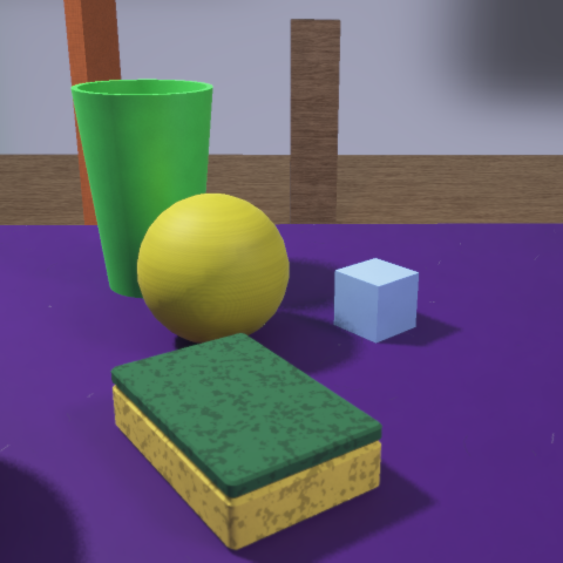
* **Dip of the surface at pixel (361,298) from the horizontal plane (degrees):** 90
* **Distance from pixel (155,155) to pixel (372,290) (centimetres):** 12.8
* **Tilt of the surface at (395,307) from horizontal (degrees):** 90
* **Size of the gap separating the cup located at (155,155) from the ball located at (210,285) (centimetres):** 2.3
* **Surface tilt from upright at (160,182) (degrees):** 6
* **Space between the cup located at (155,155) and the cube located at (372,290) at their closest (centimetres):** 8.8
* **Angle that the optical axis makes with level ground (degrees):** 20
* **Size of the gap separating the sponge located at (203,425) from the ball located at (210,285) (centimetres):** 1.8
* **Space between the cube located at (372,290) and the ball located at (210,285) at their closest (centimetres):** 2.5
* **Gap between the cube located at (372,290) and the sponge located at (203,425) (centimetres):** 7.4
